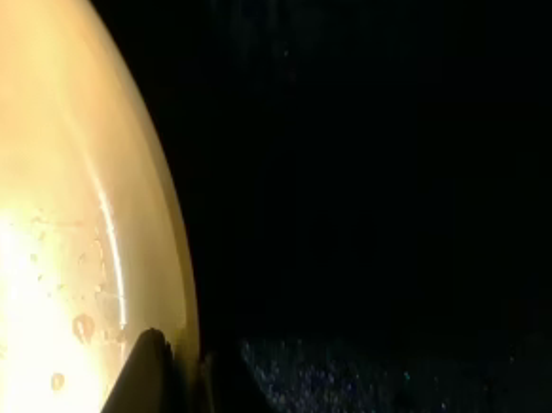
Quick one: depth of the spot at pixel (12, 141) in meters?
Answer:
0.096 metres
Quick one: depth of the spot at pixel (80, 349) in meters?
Answer:
0.102 metres
Quick one: depth of the spot at pixel (277, 374) in meters?
Answer:
0.109 metres
Quick one: depth of the spot at pixel (285, 29) in meters?
Answer:
0.096 metres
Quick one: depth of the spot at pixel (27, 347) in meters?
Answer:
0.102 metres
Quick one: depth of the spot at pixel (205, 406) in meters?
Answer:
0.074 metres
